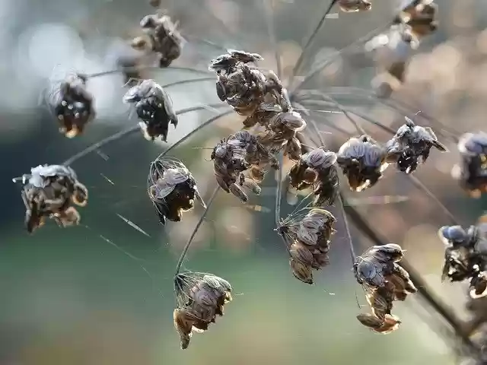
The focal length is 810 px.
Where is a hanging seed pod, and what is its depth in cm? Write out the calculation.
Pixel: (198, 303)
Endpoints: (181, 347), (211, 274)
Span in pixels = √((211 - 181)² + (347 - 274)²) = 79 px
Real span ≈ 1.6 cm
Depth = focal length × real span / span in pixels = 810 × 1.6 / 79 = 16.4 cm
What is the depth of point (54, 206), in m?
0.178
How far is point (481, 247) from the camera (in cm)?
16.9
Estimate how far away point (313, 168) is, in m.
0.154
